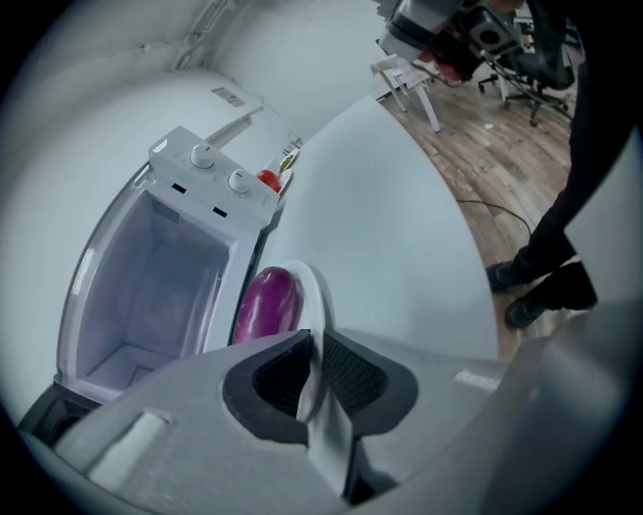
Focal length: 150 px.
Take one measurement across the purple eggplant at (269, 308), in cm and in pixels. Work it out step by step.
Physical size ≈ 5.1 cm
Edge pixels: (242, 301), (299, 317)
Size in the image = √((299 − 242)² + (317 − 301)²) = 59 px
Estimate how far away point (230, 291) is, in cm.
22.1
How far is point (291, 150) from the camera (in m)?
2.53
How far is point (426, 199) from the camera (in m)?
0.10
